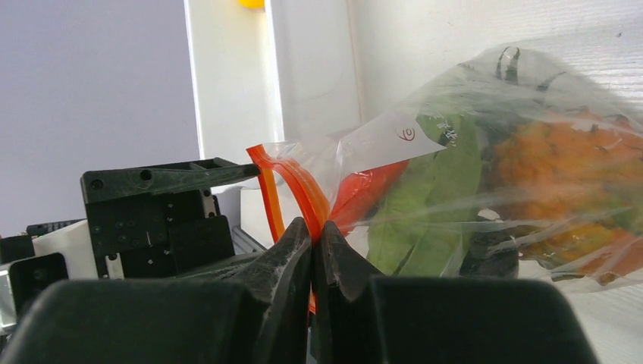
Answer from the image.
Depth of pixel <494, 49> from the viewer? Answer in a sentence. Looking through the camera, pixel <494, 49> is about 29.7 centimeters away.
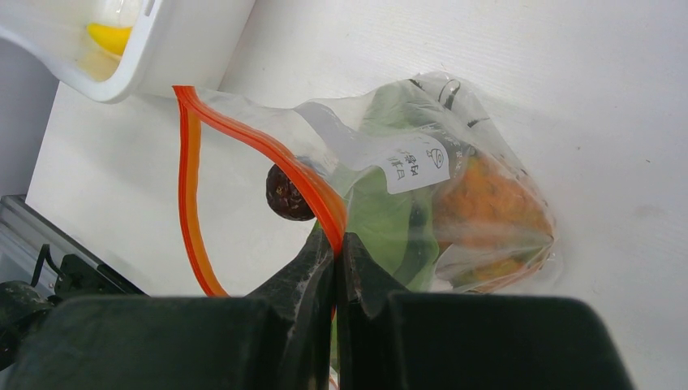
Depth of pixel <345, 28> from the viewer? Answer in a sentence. Looking through the camera, pixel <345, 28> is about 38.5 centimeters away.
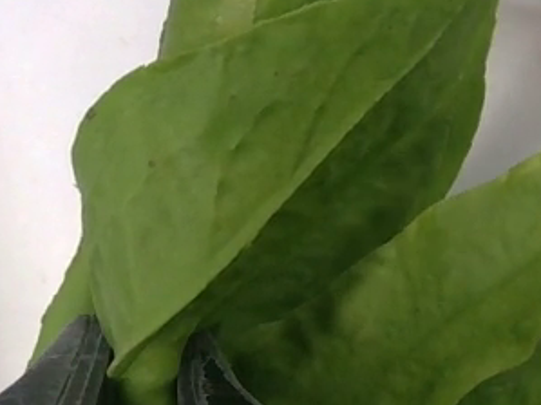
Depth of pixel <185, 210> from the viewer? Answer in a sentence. Looking through the camera, pixel <185, 210> is about 10.9 centimeters away.
